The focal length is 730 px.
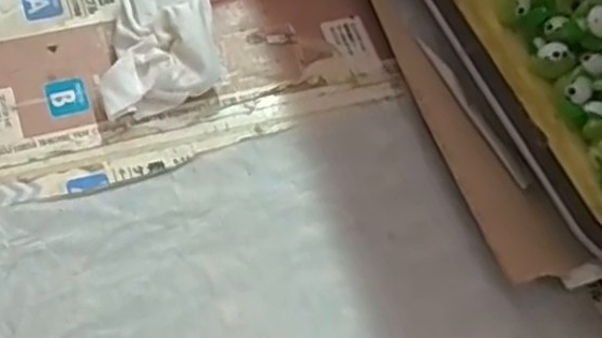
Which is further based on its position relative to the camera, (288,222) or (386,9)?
(386,9)

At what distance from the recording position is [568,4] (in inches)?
15.24

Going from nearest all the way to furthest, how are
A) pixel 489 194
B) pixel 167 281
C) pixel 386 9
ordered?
pixel 167 281 < pixel 489 194 < pixel 386 9

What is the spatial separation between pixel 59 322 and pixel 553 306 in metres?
0.22

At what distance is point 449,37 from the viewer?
0.38 metres

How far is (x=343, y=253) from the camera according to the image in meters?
0.35

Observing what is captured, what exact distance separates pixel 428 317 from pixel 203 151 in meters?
0.13

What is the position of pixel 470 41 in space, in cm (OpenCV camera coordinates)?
(7.9, -6.1, 37.0)

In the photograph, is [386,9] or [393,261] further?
[386,9]

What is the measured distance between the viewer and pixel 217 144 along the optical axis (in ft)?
1.18

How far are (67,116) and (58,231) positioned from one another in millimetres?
61

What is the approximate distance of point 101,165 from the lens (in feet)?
1.11

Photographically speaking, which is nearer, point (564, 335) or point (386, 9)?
point (564, 335)

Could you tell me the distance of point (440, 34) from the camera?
1.254 feet

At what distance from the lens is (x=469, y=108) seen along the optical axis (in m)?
0.37

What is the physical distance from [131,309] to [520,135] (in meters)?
0.20

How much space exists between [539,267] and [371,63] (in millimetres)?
132

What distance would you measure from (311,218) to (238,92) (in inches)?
3.01

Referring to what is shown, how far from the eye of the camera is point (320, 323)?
13.07 inches

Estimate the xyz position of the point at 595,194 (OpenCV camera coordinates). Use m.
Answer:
(0.133, 0.012, 0.365)

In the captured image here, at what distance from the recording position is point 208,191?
0.35m

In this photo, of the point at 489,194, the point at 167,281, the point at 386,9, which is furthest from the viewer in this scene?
the point at 386,9

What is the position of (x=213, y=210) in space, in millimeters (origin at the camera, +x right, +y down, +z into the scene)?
(-42, 20, 344)
